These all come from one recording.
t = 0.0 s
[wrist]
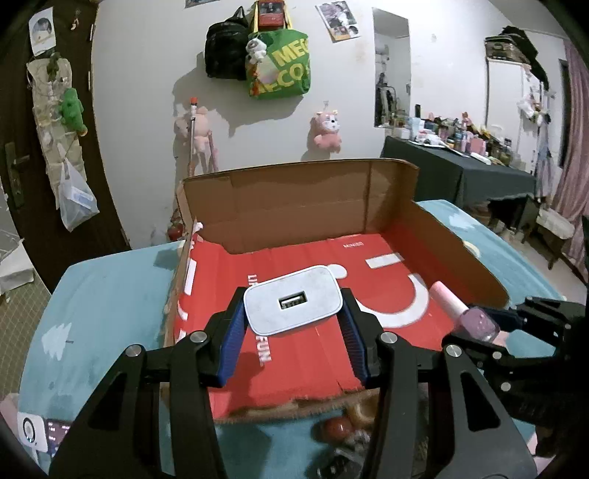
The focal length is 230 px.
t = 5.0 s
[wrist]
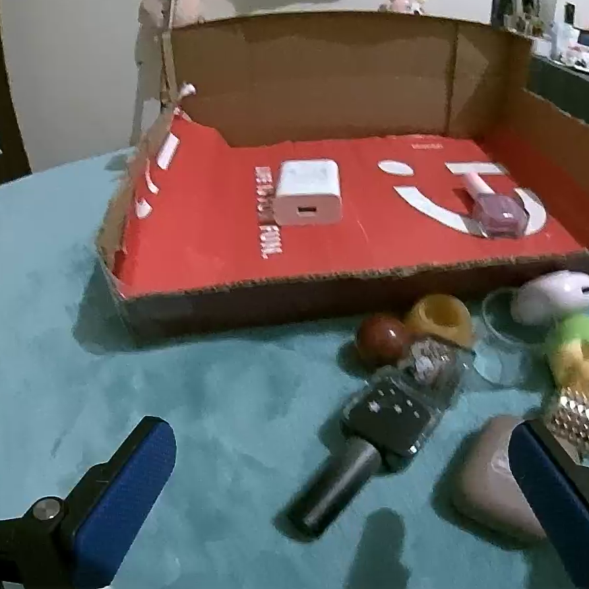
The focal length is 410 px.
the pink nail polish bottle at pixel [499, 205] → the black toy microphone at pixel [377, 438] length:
0.201 m.
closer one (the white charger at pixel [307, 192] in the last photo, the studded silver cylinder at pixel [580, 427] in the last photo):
The studded silver cylinder.
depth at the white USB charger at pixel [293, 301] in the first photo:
0.101 m.
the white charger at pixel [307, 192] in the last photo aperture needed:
0.043 m.
